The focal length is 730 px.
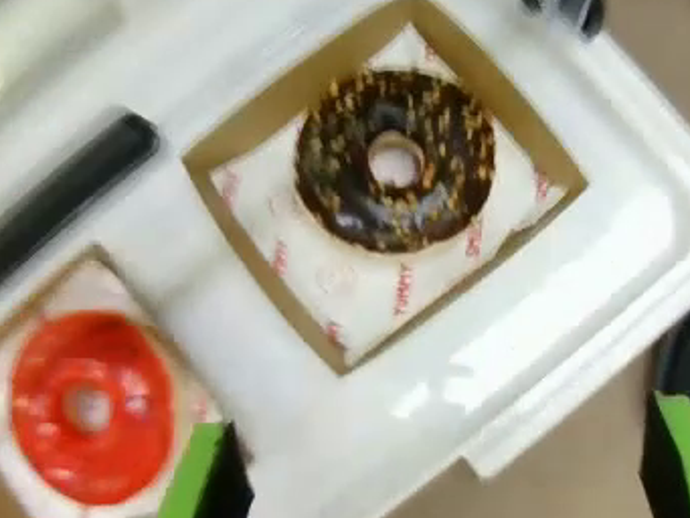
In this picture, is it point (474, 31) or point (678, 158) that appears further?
point (474, 31)

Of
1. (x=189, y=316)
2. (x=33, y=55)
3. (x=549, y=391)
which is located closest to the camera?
(x=33, y=55)

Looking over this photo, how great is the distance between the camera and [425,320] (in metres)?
0.342

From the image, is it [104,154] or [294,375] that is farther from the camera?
[294,375]

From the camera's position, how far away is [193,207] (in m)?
0.370

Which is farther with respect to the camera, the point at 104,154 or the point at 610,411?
the point at 610,411

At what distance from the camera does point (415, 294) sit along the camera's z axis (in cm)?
35.1

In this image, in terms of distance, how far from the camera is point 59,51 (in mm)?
210

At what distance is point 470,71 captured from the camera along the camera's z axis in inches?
13.54

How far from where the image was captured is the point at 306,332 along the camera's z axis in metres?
0.332

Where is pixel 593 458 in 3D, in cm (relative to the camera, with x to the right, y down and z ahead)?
(12.1, 9.9, 33.8)

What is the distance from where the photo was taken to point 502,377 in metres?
0.344

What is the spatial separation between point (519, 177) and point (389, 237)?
0.076 metres

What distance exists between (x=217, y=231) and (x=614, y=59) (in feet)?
0.710

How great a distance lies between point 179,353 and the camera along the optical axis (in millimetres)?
348

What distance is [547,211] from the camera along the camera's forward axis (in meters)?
0.335

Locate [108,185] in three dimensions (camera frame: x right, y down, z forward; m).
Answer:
(-0.056, -0.017, 0.167)

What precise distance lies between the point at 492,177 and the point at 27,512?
0.992 ft

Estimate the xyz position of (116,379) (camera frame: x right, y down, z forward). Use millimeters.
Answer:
(-108, 57, 332)

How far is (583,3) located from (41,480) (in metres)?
0.359

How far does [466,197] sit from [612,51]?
0.108 m

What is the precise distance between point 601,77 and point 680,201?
0.072 m

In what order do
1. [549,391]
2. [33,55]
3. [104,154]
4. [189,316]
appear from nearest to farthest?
[104,154]
[33,55]
[549,391]
[189,316]
